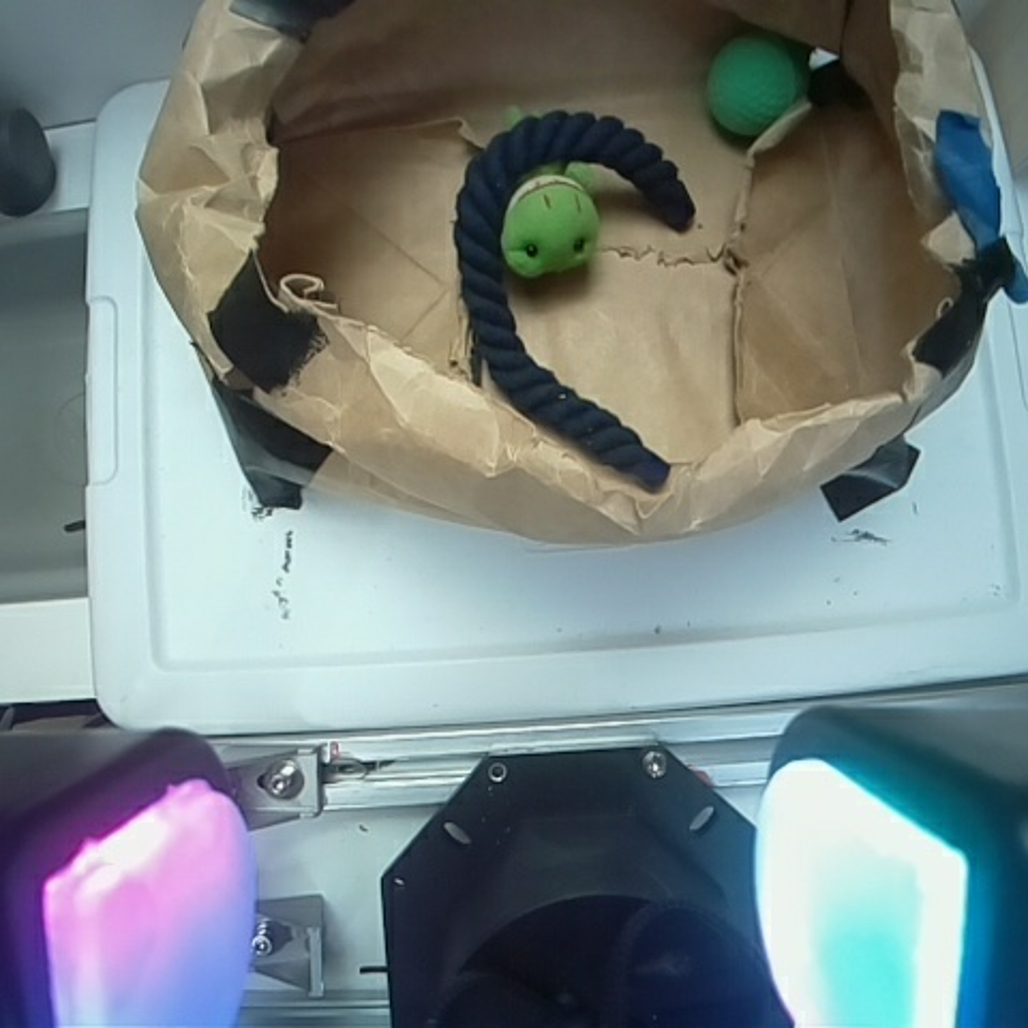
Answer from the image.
The width of the green plush toy is 37mm.
In the real scene, the white board at (579,622) and the green ball at (761,82) are separated by 226mm, point to point.
Looking at the green ball and the brown paper basin, the one further back is the green ball.
